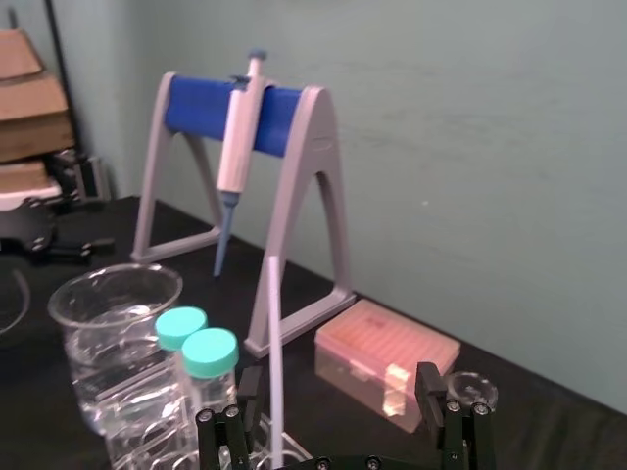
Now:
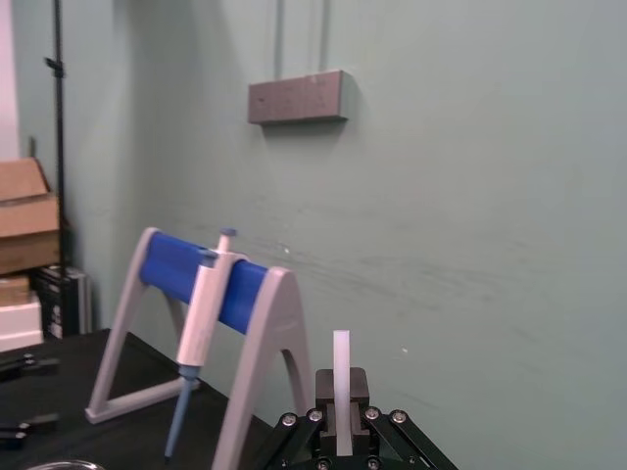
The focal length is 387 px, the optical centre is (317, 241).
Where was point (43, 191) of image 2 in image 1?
[37, 69]
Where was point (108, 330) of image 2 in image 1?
[134, 195]
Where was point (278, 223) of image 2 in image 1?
[294, 82]
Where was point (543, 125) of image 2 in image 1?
out of view
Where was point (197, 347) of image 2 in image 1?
[236, 172]
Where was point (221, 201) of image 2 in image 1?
[231, 63]
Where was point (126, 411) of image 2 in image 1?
[168, 256]
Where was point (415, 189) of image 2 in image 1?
[444, 28]
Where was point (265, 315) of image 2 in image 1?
[302, 132]
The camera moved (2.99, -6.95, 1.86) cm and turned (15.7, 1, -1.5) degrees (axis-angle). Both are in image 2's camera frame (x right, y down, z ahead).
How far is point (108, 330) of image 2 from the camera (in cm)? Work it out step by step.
Same point in image 1: (134, 195)
Lens distortion: small
With the camera's turn undone = (134, 195) rotated by (-15.7, -1, 1.5) degrees = (125, 297)
Disparity in y = 297 - 330 = -33 px
Pixels from centre = 297 - 241 = 56 px
Depth = (focal length * move down - pixels from centre * move ahead) / disparity = (387 * (-6.95) - 56 * 1.86) / (-33) = (-2689.65 - 104.16) / (-33) = -2793.81 / (-33) = 84.7 cm
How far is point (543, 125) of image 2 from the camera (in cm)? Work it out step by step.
Same point in image 1: out of view, so can't triangulate
Estimated depth ~ 55.7 cm
